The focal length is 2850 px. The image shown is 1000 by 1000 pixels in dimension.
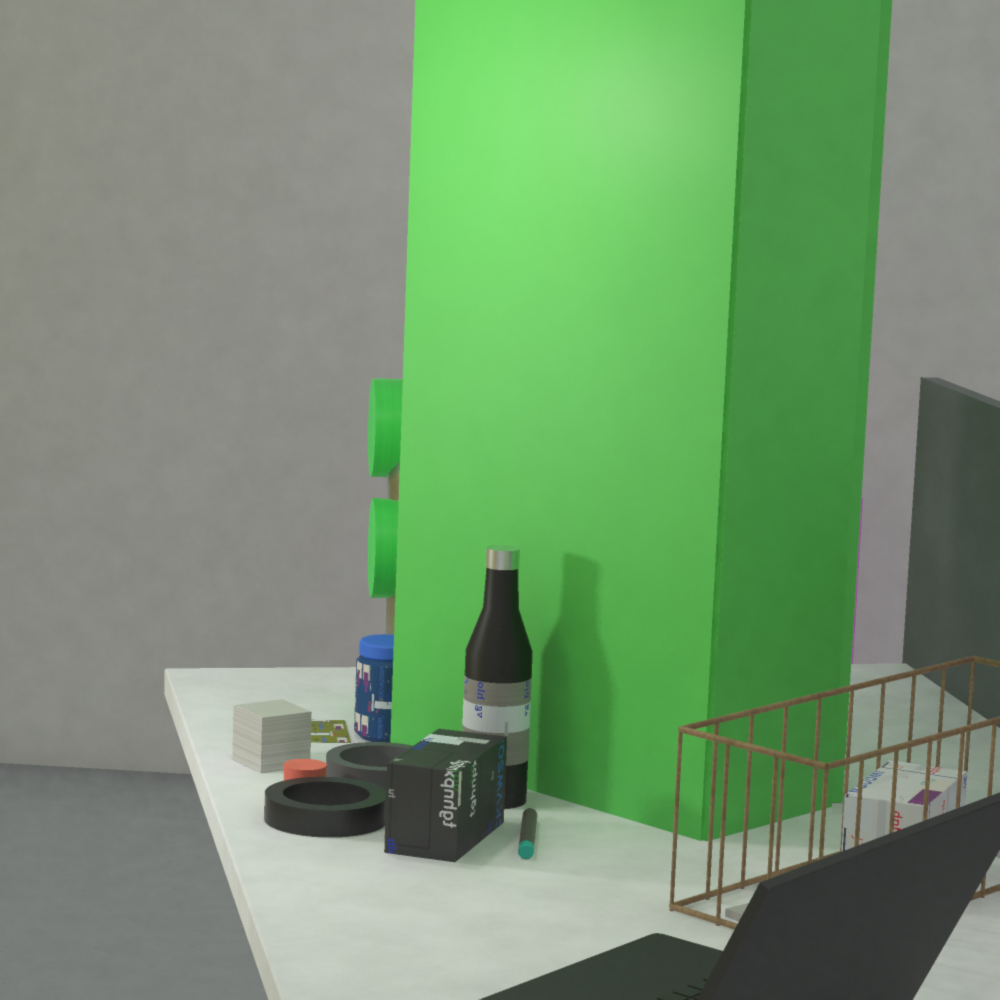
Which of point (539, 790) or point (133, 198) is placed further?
point (133, 198)

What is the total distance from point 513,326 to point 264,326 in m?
3.35

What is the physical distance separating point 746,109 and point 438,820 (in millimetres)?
642

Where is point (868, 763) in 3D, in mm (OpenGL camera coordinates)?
(355, -254, -2739)

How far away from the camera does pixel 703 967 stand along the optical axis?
2.09m

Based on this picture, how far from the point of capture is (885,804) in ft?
7.54

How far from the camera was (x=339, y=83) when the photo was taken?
577.3 cm

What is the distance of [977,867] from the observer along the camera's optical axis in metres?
1.96

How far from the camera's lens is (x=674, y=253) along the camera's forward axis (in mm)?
2416

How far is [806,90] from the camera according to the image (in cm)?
240.4

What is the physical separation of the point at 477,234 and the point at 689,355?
0.27 m

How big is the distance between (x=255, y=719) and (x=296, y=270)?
10.830ft

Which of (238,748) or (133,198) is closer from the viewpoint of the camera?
(238,748)

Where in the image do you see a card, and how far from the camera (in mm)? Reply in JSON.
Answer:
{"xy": [329, 731], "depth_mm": 2775}

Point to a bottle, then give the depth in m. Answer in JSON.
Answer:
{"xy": [501, 670], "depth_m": 2.508}

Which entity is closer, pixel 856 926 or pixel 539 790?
pixel 856 926

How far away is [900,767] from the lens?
7.876 feet

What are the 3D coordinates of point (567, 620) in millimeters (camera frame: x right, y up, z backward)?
(60, -108, -2544)

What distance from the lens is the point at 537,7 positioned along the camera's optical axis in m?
2.50
